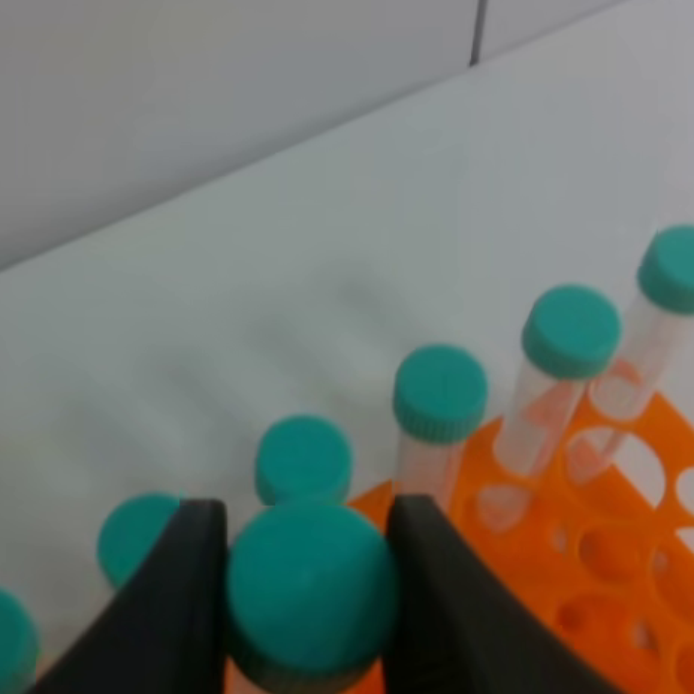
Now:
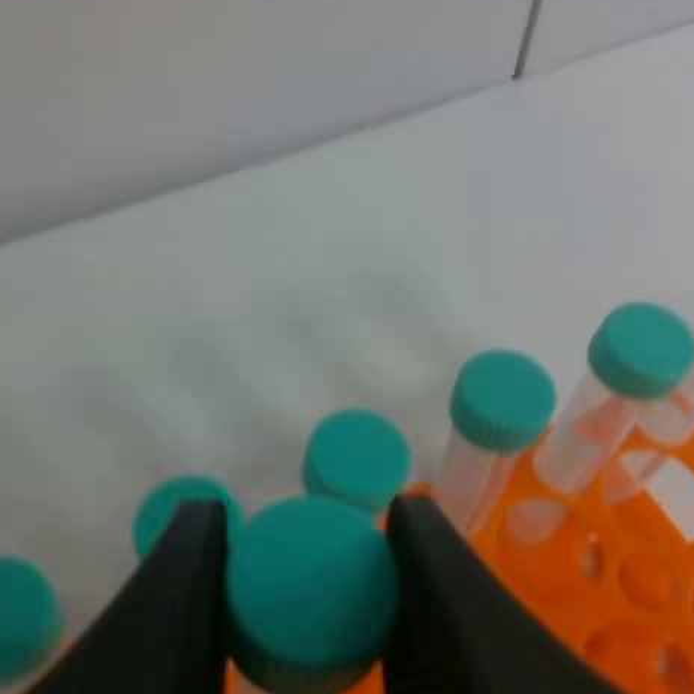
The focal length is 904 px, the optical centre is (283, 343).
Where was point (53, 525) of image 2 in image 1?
[48, 557]
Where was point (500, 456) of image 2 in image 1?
[448, 448]
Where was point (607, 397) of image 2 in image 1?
[550, 381]
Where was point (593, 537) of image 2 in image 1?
[557, 518]
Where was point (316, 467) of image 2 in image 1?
[266, 475]
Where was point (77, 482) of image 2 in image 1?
[68, 513]
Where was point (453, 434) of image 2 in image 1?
[400, 431]
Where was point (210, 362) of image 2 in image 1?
[188, 385]
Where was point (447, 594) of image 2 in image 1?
on the gripper
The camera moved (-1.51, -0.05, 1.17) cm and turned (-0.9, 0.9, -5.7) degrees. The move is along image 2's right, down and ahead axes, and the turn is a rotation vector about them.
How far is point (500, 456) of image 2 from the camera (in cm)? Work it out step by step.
In image 1: (448, 448)
Lens distortion: small
Without the rotation = (448, 448) rotated by (0.9, -0.9, 5.7) degrees = (423, 448)
Parallax in x = 423 − 500 = -77 px
Pixels from centre = 423 − 283 = 140 px
Depth = (focal length × move right − pixels from centre × move ahead) / parallax = (904 × (-1.51) − 140 × 1.17) / (-77) = (-1365.04 − 163.8) / (-77) = -1528.84 / (-77) = 19.9 cm
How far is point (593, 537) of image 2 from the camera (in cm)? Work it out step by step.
In image 1: (557, 518)
Lens distortion: small
Without the rotation = (557, 518) rotated by (0.9, -0.9, 5.7) degrees = (523, 528)
Parallax in x = 523 − 593 = -70 px
Pixels from centre = 523 − 283 = 240 px
Depth = (focal length × move right − pixels from centre × move ahead) / parallax = (904 × (-1.51) − 240 × 1.17) / (-70) = (-1365.04 − 280.8) / (-70) = -1645.84 / (-70) = 23.5 cm
